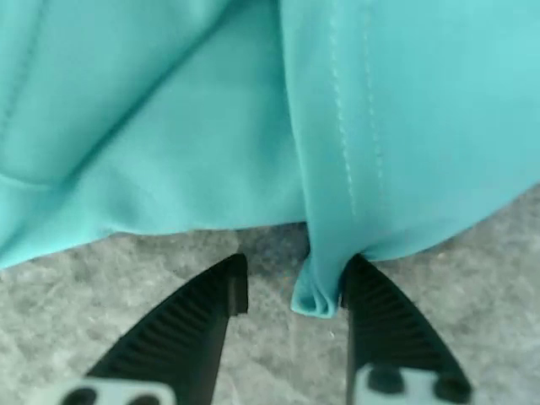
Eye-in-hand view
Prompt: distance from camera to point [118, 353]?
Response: Roughly 8.5 centimetres

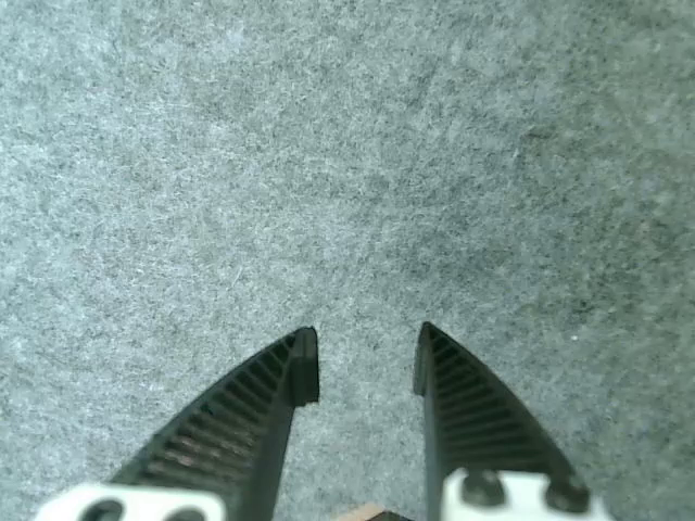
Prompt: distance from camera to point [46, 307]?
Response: Roughly 18.7 centimetres

